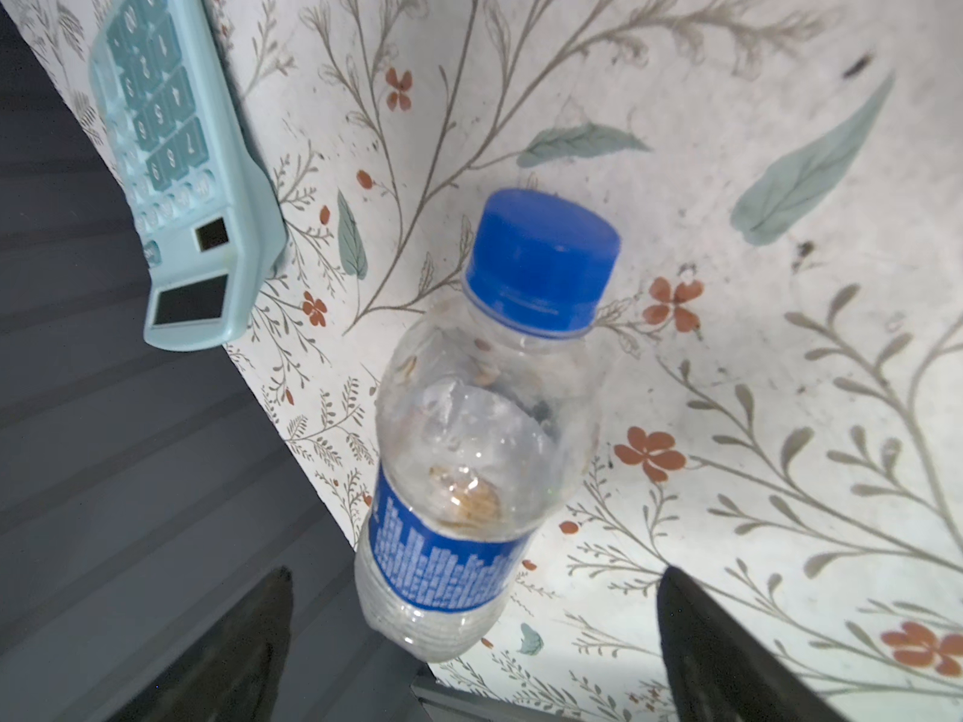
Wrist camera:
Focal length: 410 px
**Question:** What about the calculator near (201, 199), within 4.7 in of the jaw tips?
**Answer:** no

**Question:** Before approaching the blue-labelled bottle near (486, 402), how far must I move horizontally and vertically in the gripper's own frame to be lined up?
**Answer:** 0.2 in to the right; 1.5 in up

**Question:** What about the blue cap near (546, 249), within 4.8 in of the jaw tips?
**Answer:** yes

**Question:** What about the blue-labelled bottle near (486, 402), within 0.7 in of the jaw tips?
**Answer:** no

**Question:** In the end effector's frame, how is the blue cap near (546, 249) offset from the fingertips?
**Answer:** 0.6 in to the right; 2.8 in up; 0.5 in forward

